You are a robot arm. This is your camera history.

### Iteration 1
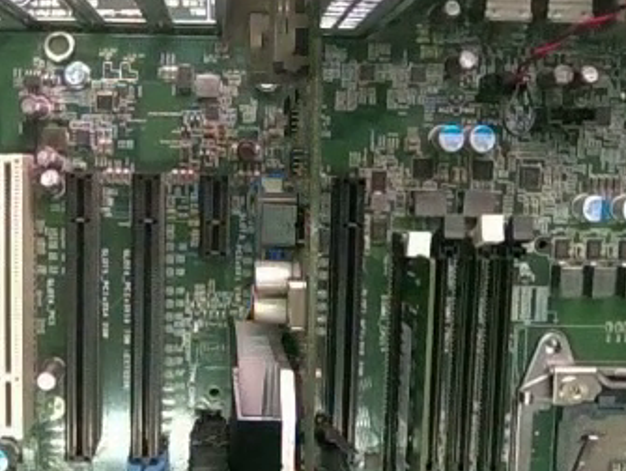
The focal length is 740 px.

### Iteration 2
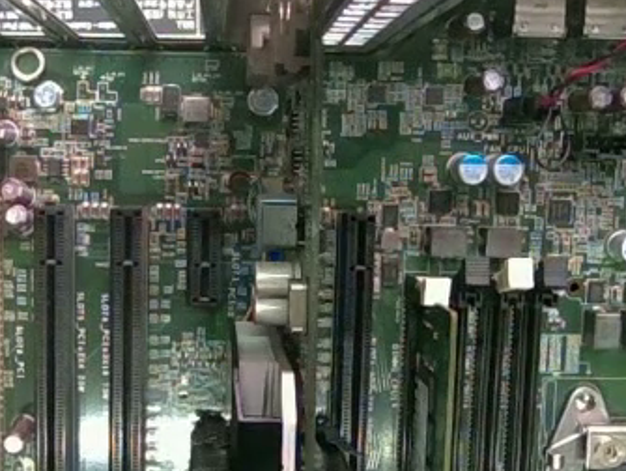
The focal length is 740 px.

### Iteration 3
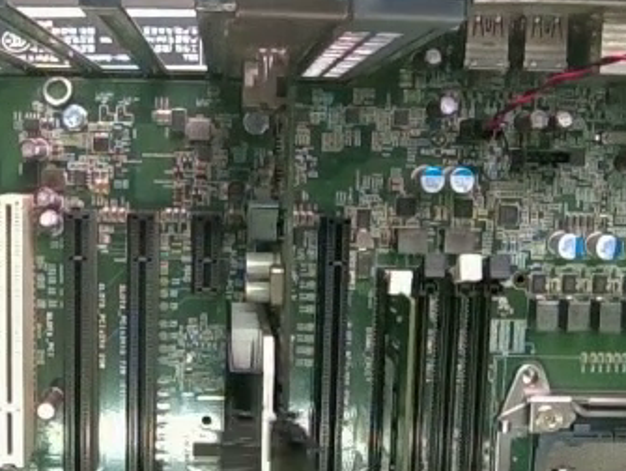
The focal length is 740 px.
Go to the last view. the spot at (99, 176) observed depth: 23.2cm
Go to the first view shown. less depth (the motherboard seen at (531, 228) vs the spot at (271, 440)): the spot at (271, 440)
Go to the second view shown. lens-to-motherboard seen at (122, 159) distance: 19.6cm
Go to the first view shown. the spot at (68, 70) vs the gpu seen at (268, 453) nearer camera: the gpu seen at (268, 453)
